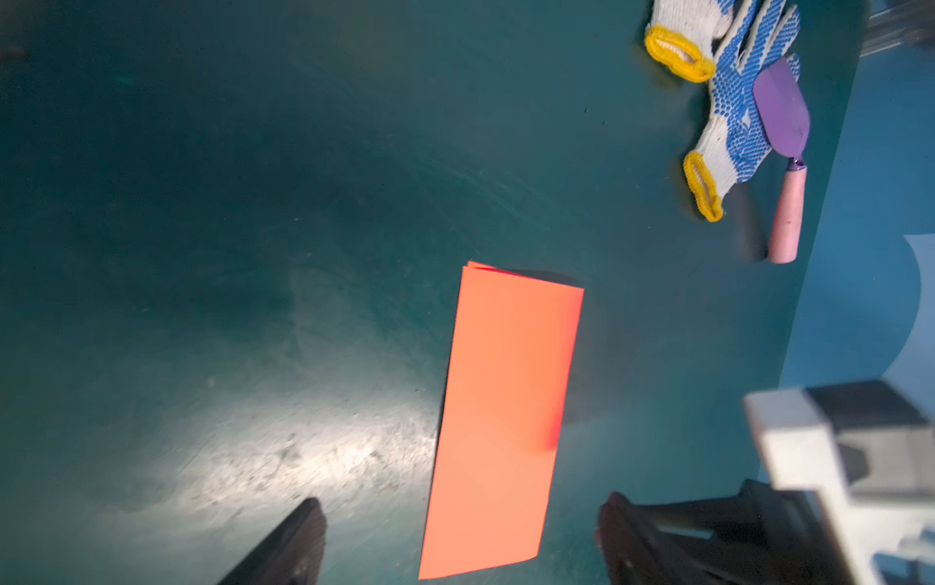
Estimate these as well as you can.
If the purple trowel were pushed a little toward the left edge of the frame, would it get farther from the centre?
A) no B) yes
A
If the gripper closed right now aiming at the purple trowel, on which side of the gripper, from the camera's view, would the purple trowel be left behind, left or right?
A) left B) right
B
